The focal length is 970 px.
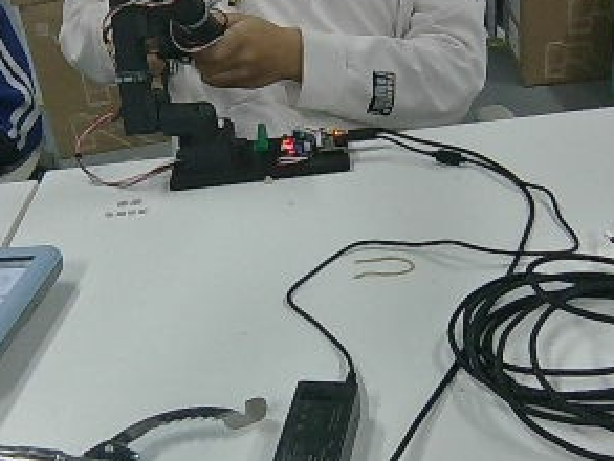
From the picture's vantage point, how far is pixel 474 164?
40.61 inches

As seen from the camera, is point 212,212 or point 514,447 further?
point 212,212

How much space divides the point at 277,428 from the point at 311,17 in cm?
75.9

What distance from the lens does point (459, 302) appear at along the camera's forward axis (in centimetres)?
81.6

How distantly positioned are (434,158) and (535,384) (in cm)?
40.1

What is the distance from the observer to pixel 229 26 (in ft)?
3.941

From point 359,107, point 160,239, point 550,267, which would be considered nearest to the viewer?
point 550,267

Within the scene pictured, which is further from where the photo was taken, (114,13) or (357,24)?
(357,24)

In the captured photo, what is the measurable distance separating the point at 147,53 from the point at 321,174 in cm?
23.9

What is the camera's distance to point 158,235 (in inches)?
38.74

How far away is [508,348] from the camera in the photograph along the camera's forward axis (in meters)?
0.749

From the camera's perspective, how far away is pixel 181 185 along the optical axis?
1.071m

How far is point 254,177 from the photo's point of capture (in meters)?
1.064

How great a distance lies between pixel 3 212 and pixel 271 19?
1.537ft

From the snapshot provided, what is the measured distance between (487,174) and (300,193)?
194 millimetres

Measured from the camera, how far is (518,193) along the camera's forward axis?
967 mm

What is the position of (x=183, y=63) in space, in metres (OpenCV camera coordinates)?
(-0.147, -0.198, 1.169)

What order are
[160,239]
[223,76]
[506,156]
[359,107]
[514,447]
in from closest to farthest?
1. [514,447]
2. [160,239]
3. [506,156]
4. [223,76]
5. [359,107]

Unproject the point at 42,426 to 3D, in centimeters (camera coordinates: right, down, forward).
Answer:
(-20.3, 15.0, 74.1)

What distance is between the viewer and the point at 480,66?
1.369m

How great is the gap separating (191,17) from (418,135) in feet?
0.940

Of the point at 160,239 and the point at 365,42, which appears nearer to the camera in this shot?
the point at 160,239

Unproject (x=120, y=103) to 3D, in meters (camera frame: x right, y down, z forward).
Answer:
(-0.209, -0.142, 1.099)
